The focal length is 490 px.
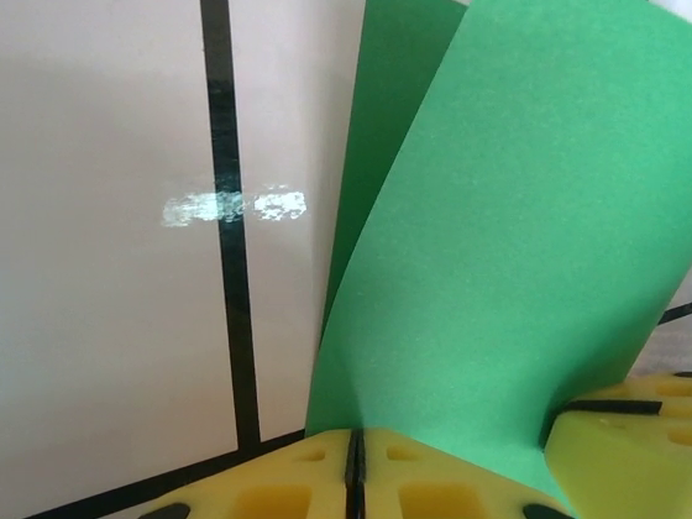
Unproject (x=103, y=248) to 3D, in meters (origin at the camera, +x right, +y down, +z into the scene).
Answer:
(-0.033, -0.001, 0.066)

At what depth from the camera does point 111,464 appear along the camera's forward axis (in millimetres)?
72

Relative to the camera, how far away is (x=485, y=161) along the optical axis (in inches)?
3.67

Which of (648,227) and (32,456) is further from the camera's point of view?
(648,227)

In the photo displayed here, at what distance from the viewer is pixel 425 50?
0.085 m

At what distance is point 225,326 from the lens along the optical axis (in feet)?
0.252

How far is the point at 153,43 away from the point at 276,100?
0.018 m

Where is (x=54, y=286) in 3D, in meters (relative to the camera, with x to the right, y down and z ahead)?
(-0.038, 0.004, 0.064)

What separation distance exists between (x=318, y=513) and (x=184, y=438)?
0.089 feet

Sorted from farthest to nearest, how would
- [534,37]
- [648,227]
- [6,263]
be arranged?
[648,227] > [534,37] > [6,263]

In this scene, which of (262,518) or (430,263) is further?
(430,263)

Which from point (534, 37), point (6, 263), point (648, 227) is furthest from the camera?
point (648, 227)

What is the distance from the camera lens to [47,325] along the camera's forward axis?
64mm

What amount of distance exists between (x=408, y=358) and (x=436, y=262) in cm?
2.0

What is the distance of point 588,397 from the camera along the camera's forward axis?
4.86 inches

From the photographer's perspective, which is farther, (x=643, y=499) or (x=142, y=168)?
(x=643, y=499)

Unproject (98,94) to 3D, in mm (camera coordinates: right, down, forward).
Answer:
(-32, -21, 63)

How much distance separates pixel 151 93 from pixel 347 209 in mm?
35

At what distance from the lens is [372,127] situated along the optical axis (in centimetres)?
8.3

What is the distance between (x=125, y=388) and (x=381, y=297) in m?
0.045

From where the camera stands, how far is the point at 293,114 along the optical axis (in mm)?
76

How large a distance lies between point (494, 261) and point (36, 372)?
0.082 m

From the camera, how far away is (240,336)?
0.257ft
